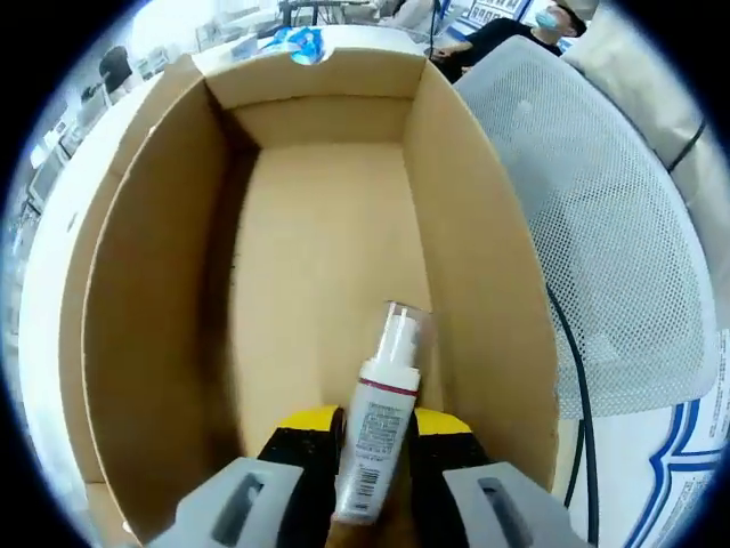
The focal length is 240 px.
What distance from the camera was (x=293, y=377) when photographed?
0.124 meters

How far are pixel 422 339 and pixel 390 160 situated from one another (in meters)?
0.143

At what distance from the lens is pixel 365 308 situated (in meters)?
0.141

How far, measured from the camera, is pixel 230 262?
0.441 feet

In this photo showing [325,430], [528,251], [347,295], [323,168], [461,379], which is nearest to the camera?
[528,251]

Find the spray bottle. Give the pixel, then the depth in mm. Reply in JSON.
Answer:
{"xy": [375, 440], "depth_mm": 89}

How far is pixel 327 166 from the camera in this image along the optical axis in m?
0.165

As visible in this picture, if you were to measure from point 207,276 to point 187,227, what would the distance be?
3.7 centimetres

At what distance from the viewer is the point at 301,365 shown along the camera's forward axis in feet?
0.416

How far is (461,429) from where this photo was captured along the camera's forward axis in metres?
0.087

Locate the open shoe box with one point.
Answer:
(148, 285)

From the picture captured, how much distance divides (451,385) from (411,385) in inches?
1.32

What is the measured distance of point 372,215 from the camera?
0.519 feet

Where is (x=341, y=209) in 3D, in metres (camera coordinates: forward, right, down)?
(0.156, -0.024, -0.061)

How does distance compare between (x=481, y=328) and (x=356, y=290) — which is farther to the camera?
(x=356, y=290)

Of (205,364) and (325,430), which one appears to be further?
(205,364)

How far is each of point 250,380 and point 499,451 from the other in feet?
0.433

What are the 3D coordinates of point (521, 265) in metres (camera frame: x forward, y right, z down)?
(0.066, 0.046, -0.010)

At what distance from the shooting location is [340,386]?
0.127 meters
